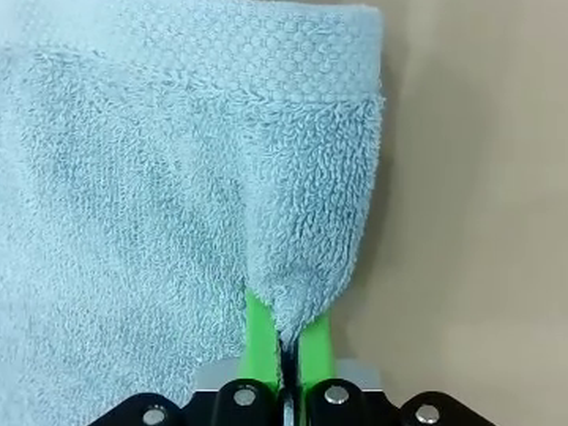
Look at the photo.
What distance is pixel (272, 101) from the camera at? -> About 12.4 cm.
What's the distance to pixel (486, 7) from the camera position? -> The depth is 13.1 cm.
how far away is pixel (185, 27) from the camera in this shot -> About 12.3 cm from the camera.
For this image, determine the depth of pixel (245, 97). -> Around 12.4 cm.
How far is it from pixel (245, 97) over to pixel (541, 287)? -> My estimate is 9.7 cm.
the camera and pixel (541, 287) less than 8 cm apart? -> no
